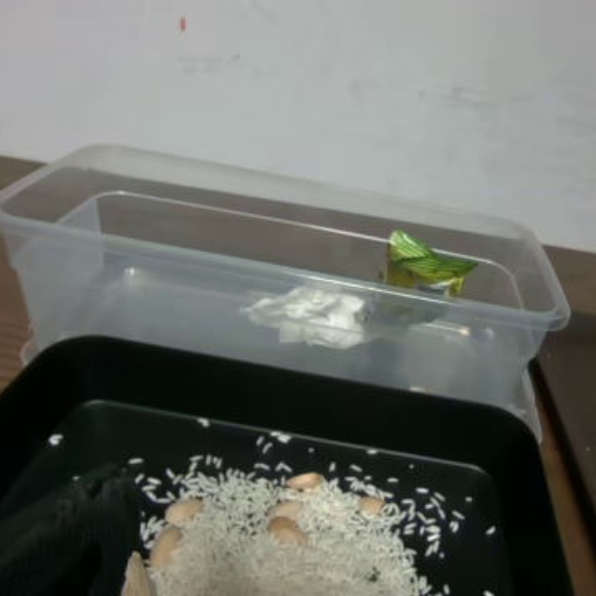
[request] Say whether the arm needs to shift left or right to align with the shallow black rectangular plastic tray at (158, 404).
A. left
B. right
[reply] A
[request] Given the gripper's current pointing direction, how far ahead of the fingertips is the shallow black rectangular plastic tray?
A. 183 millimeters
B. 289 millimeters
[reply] A
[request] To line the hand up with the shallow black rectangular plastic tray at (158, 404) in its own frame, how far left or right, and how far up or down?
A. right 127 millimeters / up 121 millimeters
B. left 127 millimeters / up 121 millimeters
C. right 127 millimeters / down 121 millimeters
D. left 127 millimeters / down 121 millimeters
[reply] D
